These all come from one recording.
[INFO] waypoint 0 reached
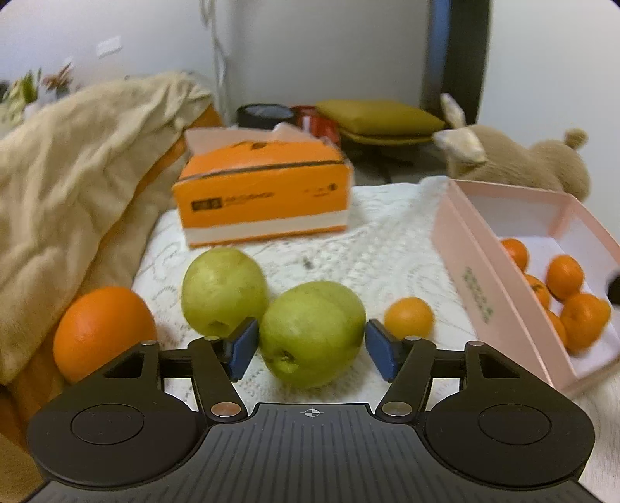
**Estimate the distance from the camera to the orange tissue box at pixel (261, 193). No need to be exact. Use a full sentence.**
Judging by eye, the orange tissue box at pixel (261, 193) is 23 cm from the camera.

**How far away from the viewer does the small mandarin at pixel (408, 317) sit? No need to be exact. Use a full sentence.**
The distance between the lens and the small mandarin at pixel (408, 317) is 17 cm.

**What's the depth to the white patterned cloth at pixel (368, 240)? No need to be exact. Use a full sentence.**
Measured from the camera, the white patterned cloth at pixel (368, 240) is 26 cm away.

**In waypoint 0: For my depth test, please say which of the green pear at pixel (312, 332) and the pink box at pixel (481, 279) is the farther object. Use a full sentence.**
As for the green pear at pixel (312, 332) and the pink box at pixel (481, 279), the farther away is the pink box.

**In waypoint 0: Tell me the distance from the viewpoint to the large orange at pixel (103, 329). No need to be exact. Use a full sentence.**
Measured from the camera, the large orange at pixel (103, 329) is 13 cm away.

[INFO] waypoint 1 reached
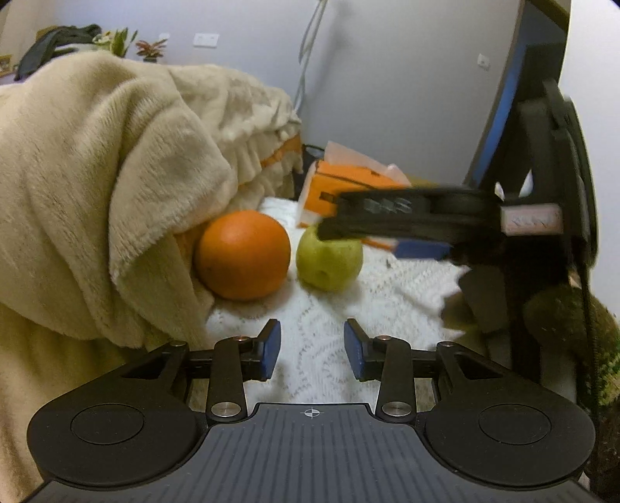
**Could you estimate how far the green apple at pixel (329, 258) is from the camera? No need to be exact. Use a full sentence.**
The green apple at pixel (329, 258) has a depth from the camera of 23 cm.

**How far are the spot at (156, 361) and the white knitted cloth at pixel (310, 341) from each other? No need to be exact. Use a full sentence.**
The vector from the spot at (156, 361) to the white knitted cloth at pixel (310, 341) has a length of 14 cm.

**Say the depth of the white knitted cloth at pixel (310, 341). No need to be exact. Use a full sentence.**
Measured from the camera, the white knitted cloth at pixel (310, 341) is 20 cm away.

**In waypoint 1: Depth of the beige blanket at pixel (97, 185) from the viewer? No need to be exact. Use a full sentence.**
The distance from the camera to the beige blanket at pixel (97, 185) is 8 cm.

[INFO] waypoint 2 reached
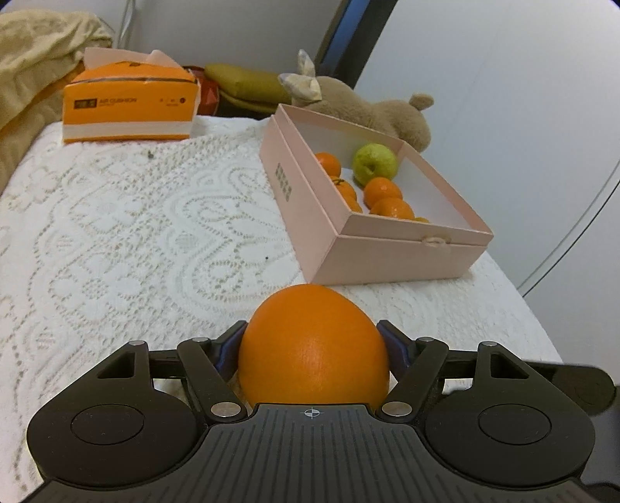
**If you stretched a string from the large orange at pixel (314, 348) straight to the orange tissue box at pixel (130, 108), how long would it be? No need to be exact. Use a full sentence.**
The Euclidean distance from the large orange at pixel (314, 348) to the orange tissue box at pixel (130, 108) measures 29 cm.

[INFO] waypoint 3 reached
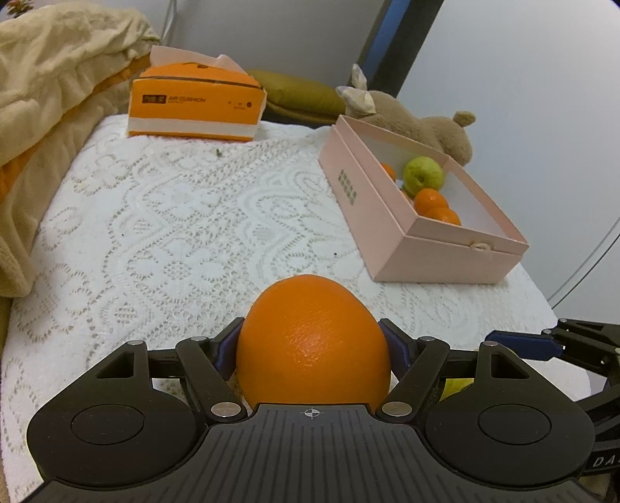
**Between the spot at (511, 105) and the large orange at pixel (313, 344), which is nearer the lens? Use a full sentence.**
Of the two, the large orange at pixel (313, 344) and the spot at (511, 105), the one nearest the camera is the large orange at pixel (313, 344).

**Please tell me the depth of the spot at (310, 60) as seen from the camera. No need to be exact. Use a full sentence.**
The distance between the lens and the spot at (310, 60) is 156 cm.

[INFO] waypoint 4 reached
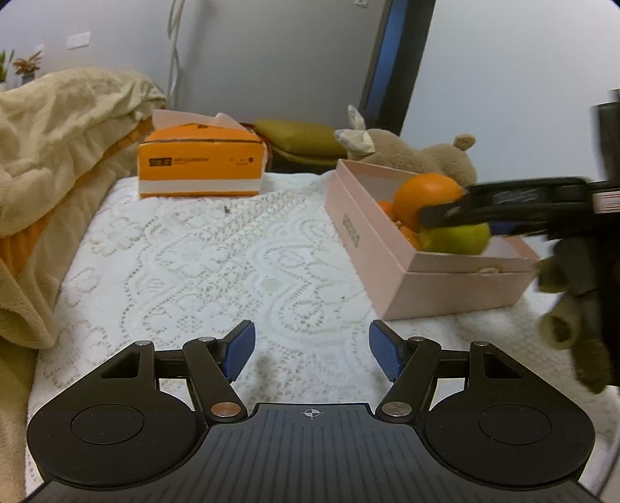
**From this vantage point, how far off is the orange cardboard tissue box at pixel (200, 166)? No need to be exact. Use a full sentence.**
The camera sees the orange cardboard tissue box at pixel (200, 166) at a depth of 31 cm.

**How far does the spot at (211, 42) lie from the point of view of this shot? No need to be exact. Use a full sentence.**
From the viewpoint of this photo, the spot at (211, 42) is 127 cm away.

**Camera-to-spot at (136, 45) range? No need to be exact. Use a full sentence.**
The spot at (136, 45) sits 110 cm from the camera.

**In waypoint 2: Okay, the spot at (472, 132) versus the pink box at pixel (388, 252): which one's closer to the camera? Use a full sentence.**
Of the two, the spot at (472, 132) and the pink box at pixel (388, 252), the one nearest the camera is the pink box at pixel (388, 252).

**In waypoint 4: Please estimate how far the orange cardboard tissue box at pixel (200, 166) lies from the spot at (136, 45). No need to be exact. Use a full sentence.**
The Euclidean distance from the orange cardboard tissue box at pixel (200, 166) to the spot at (136, 45) measures 161 cm.

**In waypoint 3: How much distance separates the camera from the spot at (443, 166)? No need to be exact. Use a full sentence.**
The depth of the spot at (443, 166) is 40 cm.

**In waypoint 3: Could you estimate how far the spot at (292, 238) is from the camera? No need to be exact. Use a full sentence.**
From where the picture was taken, the spot at (292, 238) is about 23 cm away.

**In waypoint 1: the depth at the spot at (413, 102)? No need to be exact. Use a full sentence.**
The spot at (413, 102) lies at roughly 156 cm from the camera.

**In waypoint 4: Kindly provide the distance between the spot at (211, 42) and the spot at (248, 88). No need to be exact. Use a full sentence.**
Between the spot at (211, 42) and the spot at (248, 88), the distance is 39 cm.

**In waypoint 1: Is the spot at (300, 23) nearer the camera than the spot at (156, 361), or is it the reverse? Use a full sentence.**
Comparing the spot at (300, 23) with the spot at (156, 361), the nearer to the camera is the spot at (156, 361).

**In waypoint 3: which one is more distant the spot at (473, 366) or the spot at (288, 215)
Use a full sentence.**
Out of the spot at (473, 366) and the spot at (288, 215), the one further from the camera is the spot at (288, 215).

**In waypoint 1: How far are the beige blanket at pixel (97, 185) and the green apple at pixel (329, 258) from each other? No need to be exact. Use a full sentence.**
The beige blanket at pixel (97, 185) and the green apple at pixel (329, 258) sit about 18 cm from each other.

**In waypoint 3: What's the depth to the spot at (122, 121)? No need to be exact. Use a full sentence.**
Relative to the camera, the spot at (122, 121) sits at a depth of 28 cm.

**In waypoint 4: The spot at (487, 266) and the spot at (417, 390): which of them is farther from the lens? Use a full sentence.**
Of the spot at (487, 266) and the spot at (417, 390), the more distant from the viewpoint is the spot at (487, 266).

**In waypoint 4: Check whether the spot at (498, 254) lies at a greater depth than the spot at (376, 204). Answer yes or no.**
yes

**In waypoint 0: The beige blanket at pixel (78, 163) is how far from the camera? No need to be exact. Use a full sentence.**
The scene depth at the beige blanket at pixel (78, 163) is 19 cm.

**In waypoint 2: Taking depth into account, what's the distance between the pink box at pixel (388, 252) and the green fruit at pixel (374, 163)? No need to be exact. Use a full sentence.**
The distance from the pink box at pixel (388, 252) to the green fruit at pixel (374, 163) is 16 cm.

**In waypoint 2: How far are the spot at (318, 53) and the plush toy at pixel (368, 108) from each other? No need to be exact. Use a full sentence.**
The 3D distance between the spot at (318, 53) and the plush toy at pixel (368, 108) comes to 169 cm.

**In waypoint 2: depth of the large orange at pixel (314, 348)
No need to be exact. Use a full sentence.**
The camera is separated from the large orange at pixel (314, 348) by 9 cm.

